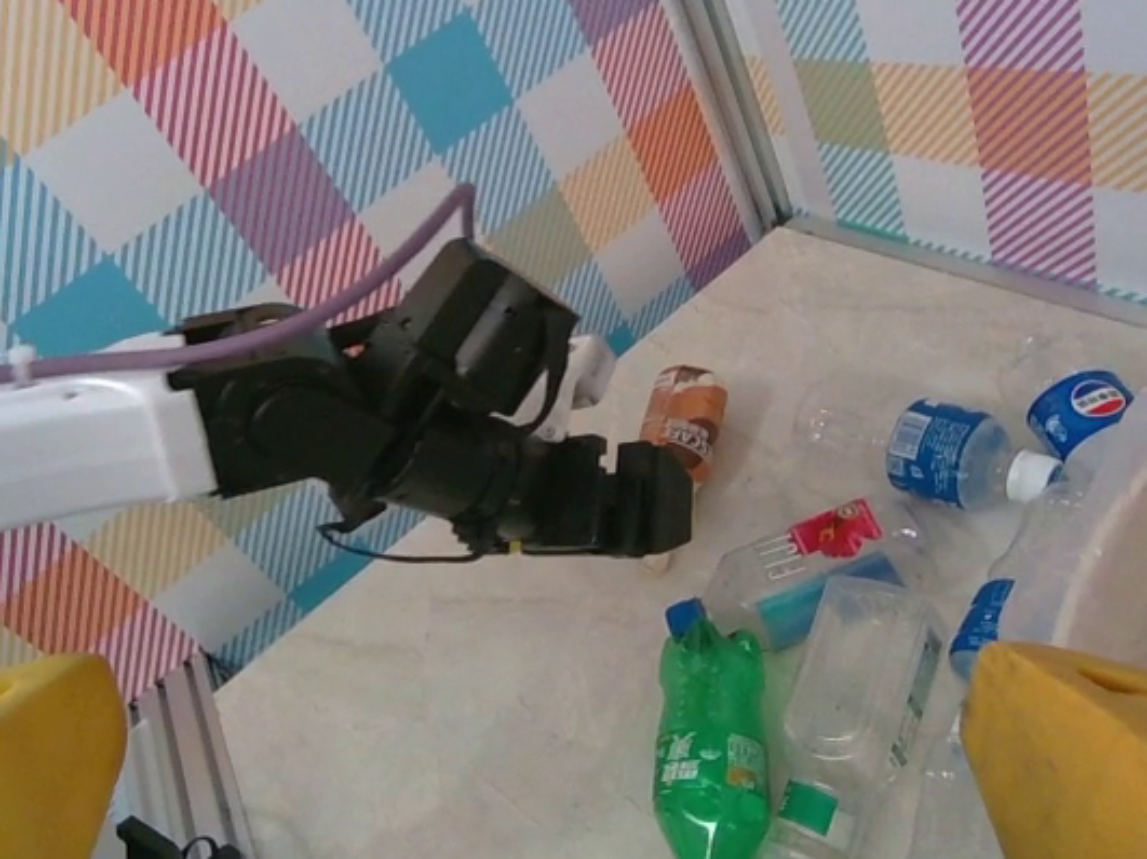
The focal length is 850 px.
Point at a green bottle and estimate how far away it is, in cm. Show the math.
Pixel: (713, 760)
Opposite edges: (657, 745), (763, 745)
Size in the image = 763 - 657 = 106 px
Physical size ~ 5.6 cm
Distance from the camera = focal length * physical size / size in the image = 850 * 5.6 / 106 = 44.9 cm
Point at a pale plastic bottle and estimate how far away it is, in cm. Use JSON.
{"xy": [867, 674], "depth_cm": 44.1}
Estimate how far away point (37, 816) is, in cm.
7.9
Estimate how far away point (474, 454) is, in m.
0.40
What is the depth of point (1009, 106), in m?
0.61
